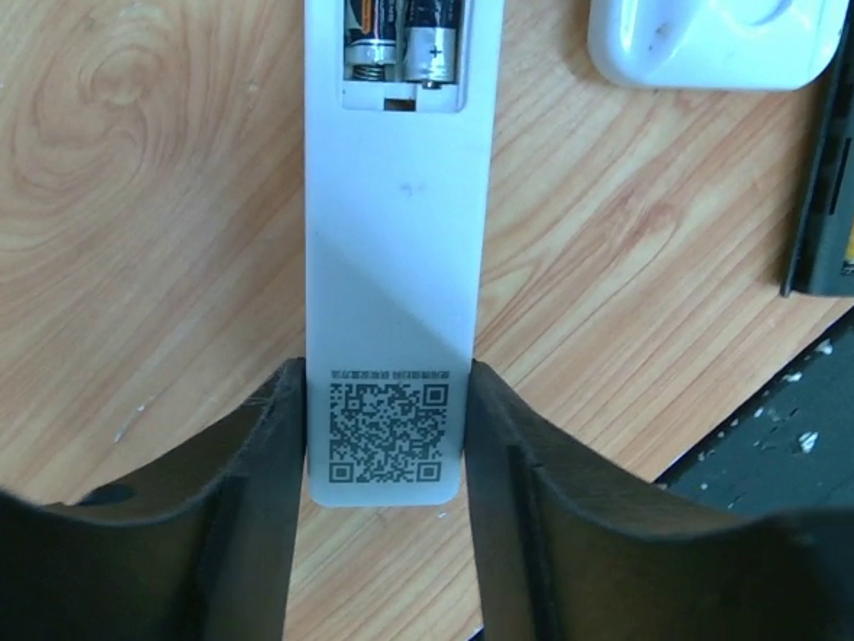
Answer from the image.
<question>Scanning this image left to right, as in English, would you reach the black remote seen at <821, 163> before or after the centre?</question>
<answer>After.</answer>
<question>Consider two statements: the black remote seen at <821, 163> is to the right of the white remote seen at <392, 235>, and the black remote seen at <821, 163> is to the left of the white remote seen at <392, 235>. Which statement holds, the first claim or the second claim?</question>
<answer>The first claim.</answer>
